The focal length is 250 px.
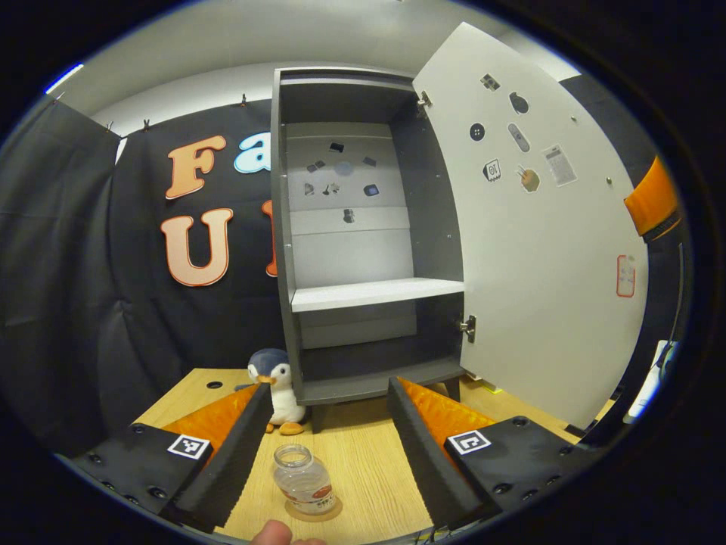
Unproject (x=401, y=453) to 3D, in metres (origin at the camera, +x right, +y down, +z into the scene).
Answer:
(0.093, 0.387, 0.338)

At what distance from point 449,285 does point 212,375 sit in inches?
32.64

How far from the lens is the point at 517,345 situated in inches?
12.26

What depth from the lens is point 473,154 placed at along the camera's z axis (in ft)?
1.18

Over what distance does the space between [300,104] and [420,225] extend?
524 millimetres

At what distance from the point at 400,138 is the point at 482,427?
0.81 m

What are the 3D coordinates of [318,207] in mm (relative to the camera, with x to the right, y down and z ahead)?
(-124, -214, 670)

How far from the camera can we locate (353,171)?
2.281 ft

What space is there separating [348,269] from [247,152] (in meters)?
0.69

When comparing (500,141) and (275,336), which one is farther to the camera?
(275,336)

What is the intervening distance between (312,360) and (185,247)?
2.189 ft

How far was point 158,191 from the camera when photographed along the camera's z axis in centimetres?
68.2

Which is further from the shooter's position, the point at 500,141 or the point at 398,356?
the point at 398,356

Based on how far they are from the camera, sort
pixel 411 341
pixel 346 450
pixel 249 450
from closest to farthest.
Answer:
pixel 249 450
pixel 346 450
pixel 411 341

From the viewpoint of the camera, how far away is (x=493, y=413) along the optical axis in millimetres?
400

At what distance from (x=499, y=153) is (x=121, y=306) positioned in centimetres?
126.0

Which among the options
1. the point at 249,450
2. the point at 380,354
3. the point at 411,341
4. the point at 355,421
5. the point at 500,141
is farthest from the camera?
the point at 411,341

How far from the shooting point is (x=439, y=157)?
48.7 centimetres

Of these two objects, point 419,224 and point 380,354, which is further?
point 419,224

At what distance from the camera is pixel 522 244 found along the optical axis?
300mm

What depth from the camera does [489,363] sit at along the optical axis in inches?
14.61

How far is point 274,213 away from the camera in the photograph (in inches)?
13.82

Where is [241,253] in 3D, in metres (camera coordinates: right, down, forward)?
(-0.424, -0.076, 0.770)
